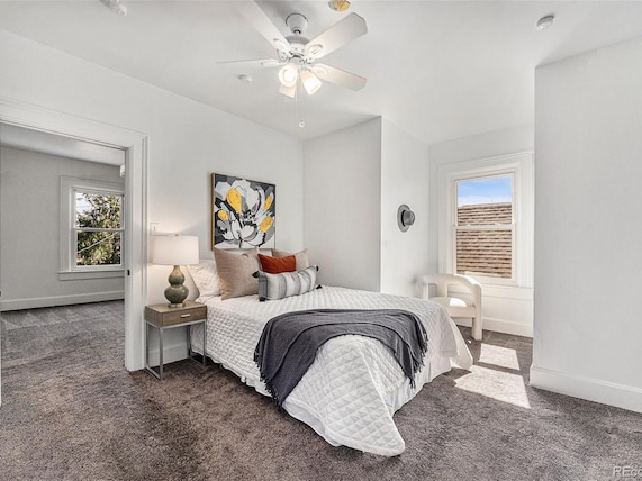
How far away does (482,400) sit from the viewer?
7.59 feet

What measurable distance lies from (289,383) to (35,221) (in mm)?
5797

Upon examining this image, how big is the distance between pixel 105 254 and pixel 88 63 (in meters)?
4.54

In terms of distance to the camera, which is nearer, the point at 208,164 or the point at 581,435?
the point at 581,435

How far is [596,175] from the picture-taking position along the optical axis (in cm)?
233

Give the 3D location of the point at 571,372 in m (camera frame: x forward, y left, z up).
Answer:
(2.40, -1.95, -1.02)

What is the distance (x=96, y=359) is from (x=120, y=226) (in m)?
3.87

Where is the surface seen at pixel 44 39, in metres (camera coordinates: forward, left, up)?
(2.38, 2.06, 1.50)

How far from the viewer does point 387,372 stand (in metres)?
1.97

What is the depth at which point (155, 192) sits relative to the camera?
9.97 ft

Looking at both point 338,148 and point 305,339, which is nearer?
point 305,339

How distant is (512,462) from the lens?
165 cm

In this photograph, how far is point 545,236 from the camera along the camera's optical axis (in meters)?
2.53

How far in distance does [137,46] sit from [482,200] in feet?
14.0

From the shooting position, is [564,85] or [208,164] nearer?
[564,85]

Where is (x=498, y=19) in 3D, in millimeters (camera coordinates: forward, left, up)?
(2062, -1180, 1465)

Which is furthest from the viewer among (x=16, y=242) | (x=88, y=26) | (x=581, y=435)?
(x=16, y=242)

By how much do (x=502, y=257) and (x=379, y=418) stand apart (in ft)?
11.1

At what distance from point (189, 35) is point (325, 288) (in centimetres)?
263

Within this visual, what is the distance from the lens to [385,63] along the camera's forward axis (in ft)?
8.52

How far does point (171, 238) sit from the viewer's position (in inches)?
110

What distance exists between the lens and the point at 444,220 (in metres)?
4.66

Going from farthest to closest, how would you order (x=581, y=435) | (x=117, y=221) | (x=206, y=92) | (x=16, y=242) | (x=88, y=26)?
1. (x=117, y=221)
2. (x=16, y=242)
3. (x=206, y=92)
4. (x=88, y=26)
5. (x=581, y=435)
